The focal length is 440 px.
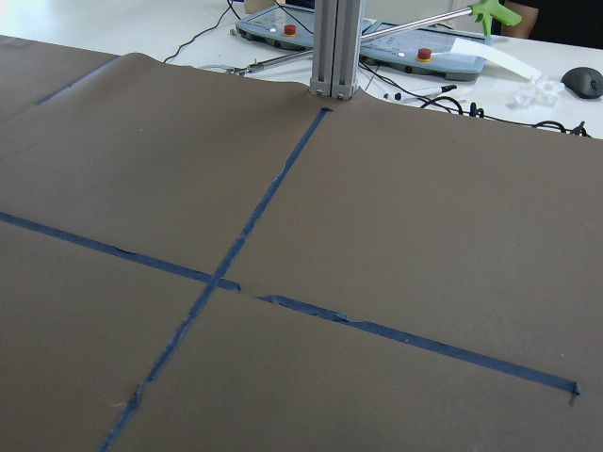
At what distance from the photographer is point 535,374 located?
0.33m

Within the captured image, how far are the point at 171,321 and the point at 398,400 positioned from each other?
19.0cm

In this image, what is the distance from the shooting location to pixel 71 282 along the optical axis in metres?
0.39

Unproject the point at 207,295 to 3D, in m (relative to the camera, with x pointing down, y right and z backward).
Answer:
(0.062, -0.083, -0.383)

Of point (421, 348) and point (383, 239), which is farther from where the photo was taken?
point (383, 239)

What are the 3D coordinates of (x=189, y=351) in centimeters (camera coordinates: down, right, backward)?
(10.0, -8.9, -34.2)

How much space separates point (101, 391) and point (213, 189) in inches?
9.56

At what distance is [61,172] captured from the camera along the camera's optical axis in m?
0.51

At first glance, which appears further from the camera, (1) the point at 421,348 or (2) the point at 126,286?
(2) the point at 126,286

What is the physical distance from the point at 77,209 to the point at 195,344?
0.22 metres

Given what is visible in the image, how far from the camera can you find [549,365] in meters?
0.34

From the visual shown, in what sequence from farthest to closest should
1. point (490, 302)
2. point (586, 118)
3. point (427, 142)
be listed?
point (586, 118)
point (427, 142)
point (490, 302)

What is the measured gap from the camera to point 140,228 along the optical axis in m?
0.44

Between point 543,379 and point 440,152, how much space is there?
30.9 cm

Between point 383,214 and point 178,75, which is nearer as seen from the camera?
point 383,214

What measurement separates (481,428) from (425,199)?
252 mm

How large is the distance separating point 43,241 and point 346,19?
1.452ft

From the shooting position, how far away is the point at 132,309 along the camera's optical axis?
1.214ft

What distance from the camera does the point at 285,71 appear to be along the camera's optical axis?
943 mm

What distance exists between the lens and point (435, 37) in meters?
1.04

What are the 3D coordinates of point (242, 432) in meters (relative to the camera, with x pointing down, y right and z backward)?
(0.142, -0.041, -0.297)

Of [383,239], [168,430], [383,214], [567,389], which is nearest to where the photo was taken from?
[168,430]

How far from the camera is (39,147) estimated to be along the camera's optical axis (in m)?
0.55
